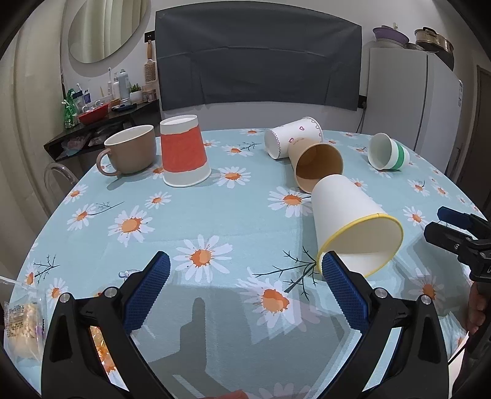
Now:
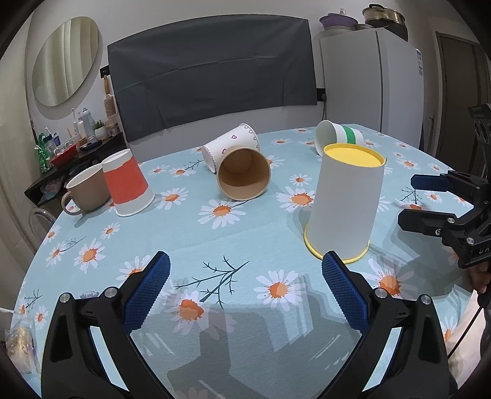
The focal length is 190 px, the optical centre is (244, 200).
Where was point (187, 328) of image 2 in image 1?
[272, 321]
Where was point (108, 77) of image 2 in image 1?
[152, 42]
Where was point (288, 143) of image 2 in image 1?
[339, 145]
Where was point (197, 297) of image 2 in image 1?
[281, 287]
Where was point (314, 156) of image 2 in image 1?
[365, 164]
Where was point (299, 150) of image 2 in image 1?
[351, 154]
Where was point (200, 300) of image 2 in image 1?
[285, 290]
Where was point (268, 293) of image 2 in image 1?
hidden
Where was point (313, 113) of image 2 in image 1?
[351, 118]
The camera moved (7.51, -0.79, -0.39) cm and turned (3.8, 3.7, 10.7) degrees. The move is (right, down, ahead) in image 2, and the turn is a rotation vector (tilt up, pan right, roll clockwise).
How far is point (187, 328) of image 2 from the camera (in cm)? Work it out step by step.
Match in image 1: (272, 321)
Lens distortion: too large to triangulate
Depth by eye ≈ 11.7 cm
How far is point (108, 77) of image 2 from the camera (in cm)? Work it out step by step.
Match in image 1: (152, 42)
Lens distortion: too large to triangulate
Depth by eye ≈ 65.0 cm
